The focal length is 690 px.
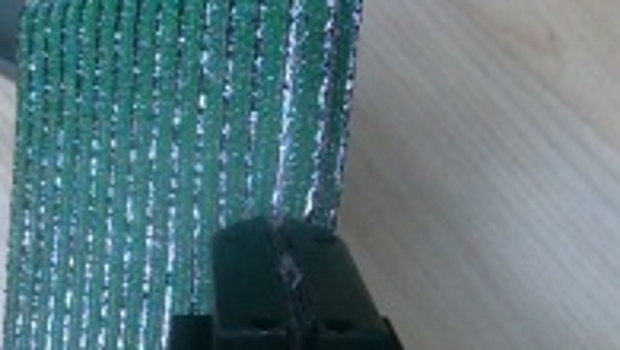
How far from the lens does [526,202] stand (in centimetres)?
24.9

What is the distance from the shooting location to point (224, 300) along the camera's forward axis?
8.5 cm

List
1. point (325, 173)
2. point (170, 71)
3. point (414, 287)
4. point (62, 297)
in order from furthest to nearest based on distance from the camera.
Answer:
point (414, 287), point (62, 297), point (170, 71), point (325, 173)

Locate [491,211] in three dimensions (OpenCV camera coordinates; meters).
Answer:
(0.060, 0.013, 0.247)

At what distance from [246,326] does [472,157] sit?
7.12 inches

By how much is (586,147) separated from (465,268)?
0.06 meters

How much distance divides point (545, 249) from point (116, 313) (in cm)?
16.0

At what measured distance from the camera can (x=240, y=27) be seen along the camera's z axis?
119mm

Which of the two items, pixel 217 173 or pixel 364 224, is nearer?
pixel 217 173

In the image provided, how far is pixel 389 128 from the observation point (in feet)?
0.81

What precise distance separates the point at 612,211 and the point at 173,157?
0.18 metres

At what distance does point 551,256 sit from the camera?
24.8 centimetres

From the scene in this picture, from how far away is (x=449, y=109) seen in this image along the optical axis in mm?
248

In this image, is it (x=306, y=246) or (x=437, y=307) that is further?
(x=437, y=307)

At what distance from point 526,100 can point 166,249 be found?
0.16 metres

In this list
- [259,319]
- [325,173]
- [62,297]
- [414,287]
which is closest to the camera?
[259,319]

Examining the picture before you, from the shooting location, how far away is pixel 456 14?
0.25m

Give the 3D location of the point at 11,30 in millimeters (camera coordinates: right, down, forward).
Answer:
(-103, -50, 231)

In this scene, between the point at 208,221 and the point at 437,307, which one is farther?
the point at 437,307

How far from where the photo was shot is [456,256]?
24.4cm

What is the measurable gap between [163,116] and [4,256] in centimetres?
12.6

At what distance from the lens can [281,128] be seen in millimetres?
115

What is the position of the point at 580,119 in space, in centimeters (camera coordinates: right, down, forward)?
(9.0, -1.8, 25.3)
